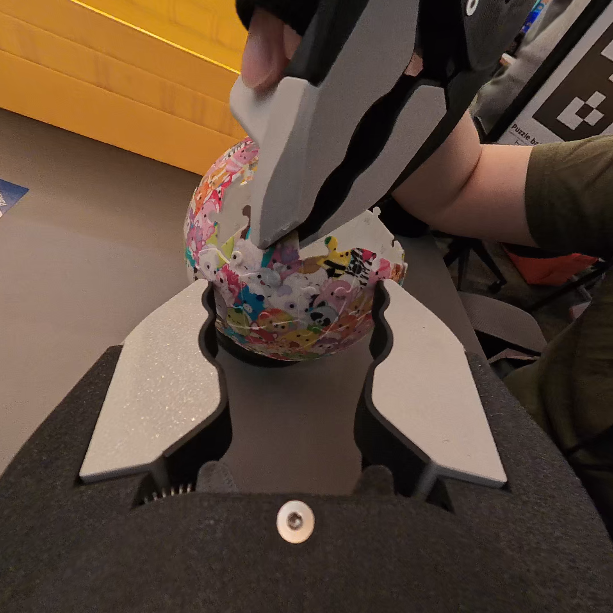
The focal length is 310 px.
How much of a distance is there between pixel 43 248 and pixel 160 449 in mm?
210

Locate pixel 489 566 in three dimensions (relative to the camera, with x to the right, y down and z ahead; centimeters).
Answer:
(2.6, 3.7, 4.6)

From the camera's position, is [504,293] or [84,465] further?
[504,293]

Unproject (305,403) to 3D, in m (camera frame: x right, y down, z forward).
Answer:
(-0.001, 0.065, 0.213)

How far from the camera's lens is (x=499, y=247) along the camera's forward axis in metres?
2.101

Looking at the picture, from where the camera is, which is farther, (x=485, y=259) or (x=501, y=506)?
(x=485, y=259)

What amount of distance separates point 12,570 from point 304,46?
0.127 meters

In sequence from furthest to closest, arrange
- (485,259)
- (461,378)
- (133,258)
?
(485,259)
(133,258)
(461,378)

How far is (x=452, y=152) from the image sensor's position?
312 mm

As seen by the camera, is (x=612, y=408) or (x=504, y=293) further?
(x=504, y=293)

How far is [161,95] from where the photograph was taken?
237 mm

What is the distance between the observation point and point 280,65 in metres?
0.105

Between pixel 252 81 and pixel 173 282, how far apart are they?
0.502ft

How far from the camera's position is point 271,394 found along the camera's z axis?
207mm

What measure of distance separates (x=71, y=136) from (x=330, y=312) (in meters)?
0.290

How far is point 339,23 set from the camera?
0.264 ft

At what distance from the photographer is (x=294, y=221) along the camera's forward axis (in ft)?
0.369

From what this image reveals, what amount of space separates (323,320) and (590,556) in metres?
0.101

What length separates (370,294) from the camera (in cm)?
14.2

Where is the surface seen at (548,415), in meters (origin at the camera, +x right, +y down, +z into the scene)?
(0.267, 0.120, 0.356)

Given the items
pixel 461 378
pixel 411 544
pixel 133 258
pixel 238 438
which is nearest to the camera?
pixel 411 544

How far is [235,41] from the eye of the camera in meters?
0.364

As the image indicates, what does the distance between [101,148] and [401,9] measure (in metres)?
0.281
